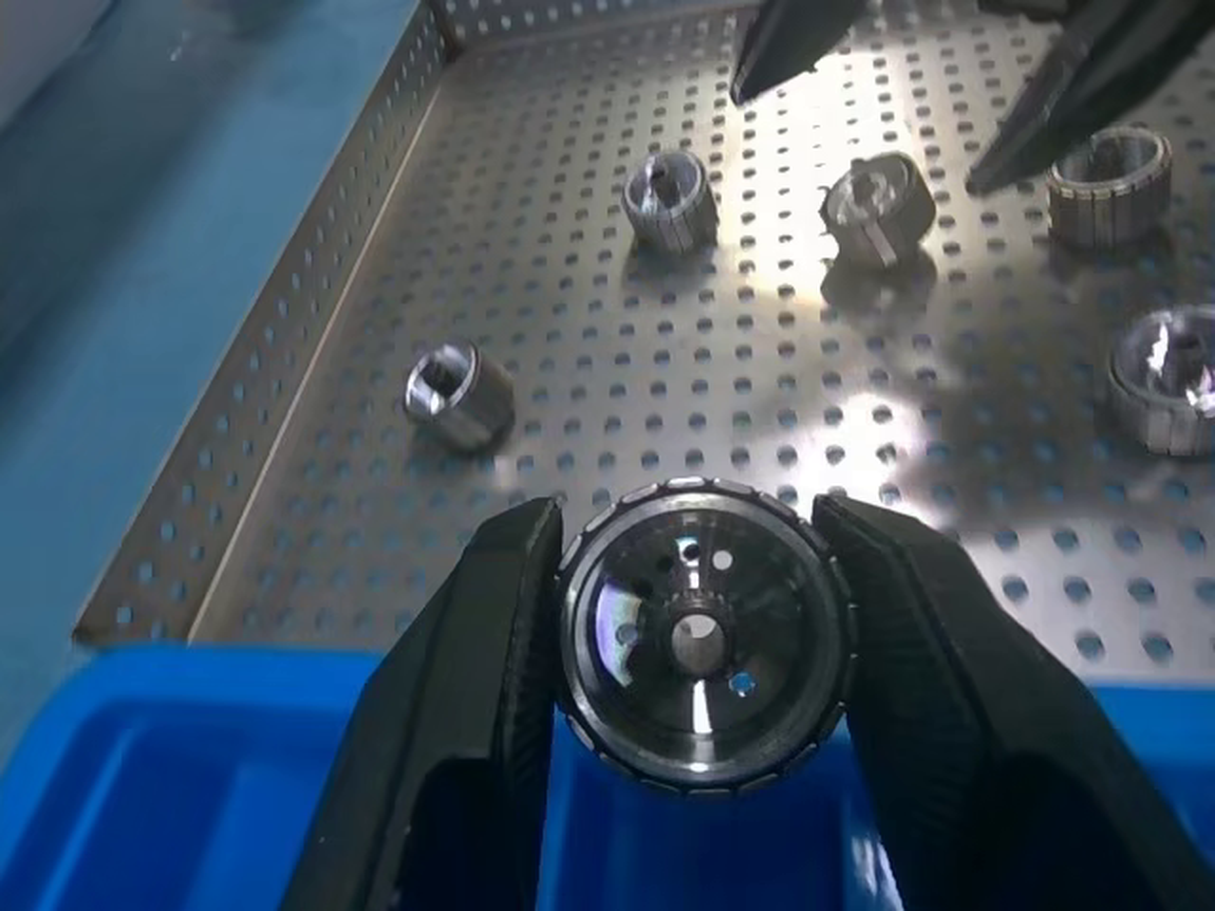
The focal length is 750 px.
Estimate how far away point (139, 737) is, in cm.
17.9
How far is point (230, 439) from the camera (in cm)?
27.4
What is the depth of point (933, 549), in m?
0.080
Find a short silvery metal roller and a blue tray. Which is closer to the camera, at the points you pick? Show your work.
Short silvery metal roller: pixel (669, 198), depth ≈ 29.0 cm
Blue tray: pixel (162, 786), depth ≈ 18.3 cm
Depths: 18.3 < 29.0
Closer: blue tray
